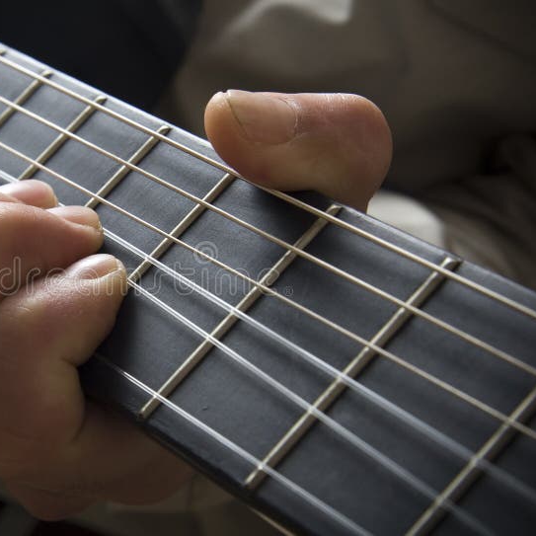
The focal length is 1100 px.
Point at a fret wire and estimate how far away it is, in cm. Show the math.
Pixel: (347, 372)
Edge pixels: (247, 487), (452, 260)
Size in the image = √((452 − 247)² + (487 − 260)²) = 306 px
Actual size ≈ 5.2 cm
Distance from the camera = focal length × actual size ÷ size in the image = 1100 × 5.2 ÷ 306 = 18.7 cm
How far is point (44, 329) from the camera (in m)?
0.207
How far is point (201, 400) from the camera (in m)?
0.194
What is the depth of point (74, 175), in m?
0.233
